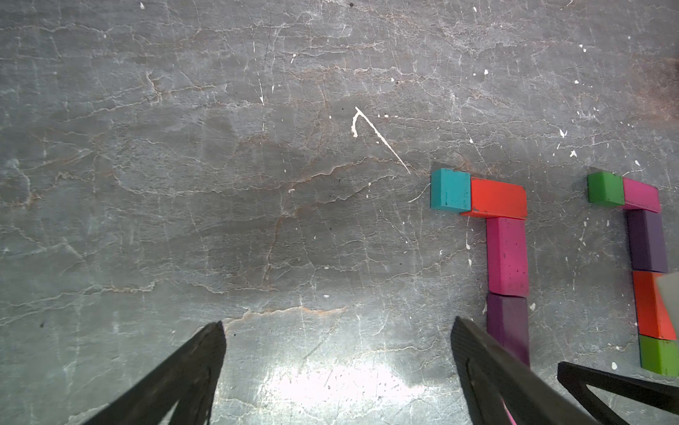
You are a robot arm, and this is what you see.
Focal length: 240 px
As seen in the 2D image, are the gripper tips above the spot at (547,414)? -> yes
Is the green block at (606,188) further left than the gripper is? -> no
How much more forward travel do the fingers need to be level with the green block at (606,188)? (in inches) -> 6.5 in
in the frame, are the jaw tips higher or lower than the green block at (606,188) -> lower
